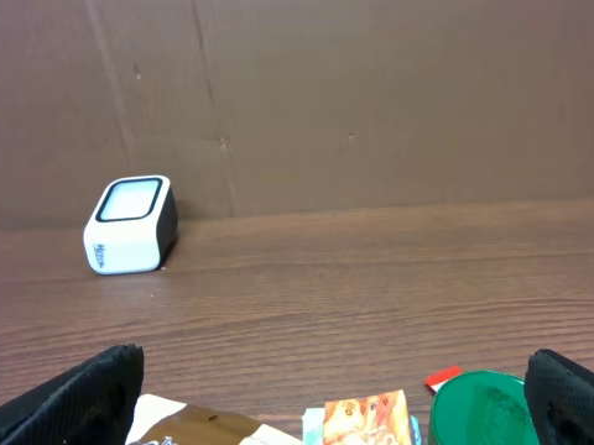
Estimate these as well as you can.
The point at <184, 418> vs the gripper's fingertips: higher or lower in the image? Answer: lower
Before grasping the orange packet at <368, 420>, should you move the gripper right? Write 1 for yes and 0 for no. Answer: 1
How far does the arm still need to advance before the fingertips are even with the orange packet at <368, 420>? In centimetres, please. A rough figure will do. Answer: 9 cm
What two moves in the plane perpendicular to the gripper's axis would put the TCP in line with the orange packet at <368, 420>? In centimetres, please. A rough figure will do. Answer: 2 cm to the right, 13 cm down
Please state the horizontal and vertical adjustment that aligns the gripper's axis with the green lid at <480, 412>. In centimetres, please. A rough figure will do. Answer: 7 cm to the right, 10 cm down
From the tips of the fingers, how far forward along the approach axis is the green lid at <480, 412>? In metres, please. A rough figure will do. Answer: 0.07 m
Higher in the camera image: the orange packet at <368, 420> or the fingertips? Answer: the fingertips
